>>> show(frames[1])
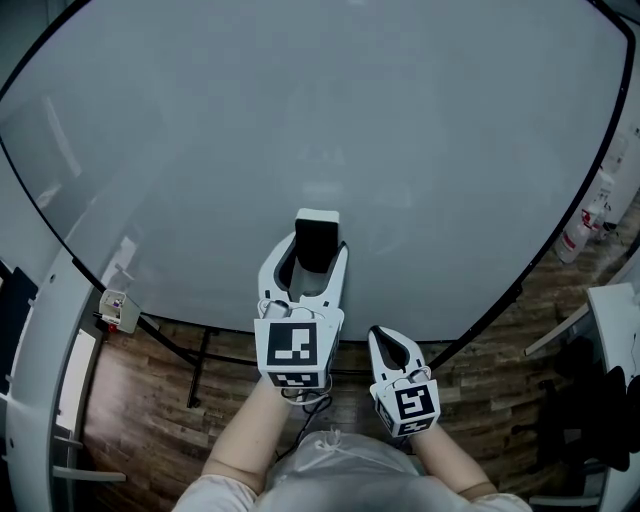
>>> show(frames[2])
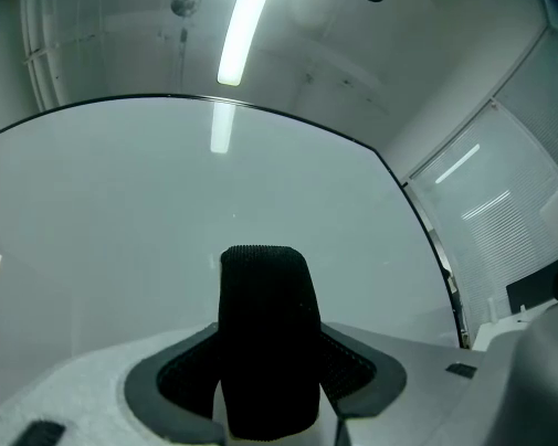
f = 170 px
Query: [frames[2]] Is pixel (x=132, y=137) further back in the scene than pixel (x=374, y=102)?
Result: nope
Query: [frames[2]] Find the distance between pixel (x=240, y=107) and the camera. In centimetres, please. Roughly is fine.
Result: Along the camera's viewing axis, pixel (x=240, y=107) is 28 centimetres out.
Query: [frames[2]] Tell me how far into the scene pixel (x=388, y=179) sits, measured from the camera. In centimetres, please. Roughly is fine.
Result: The depth of pixel (x=388, y=179) is 37 centimetres.
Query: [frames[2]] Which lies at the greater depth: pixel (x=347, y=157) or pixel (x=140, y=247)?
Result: Ranking pixel (x=347, y=157) and pixel (x=140, y=247) by depth, the farther comes out as pixel (x=347, y=157).
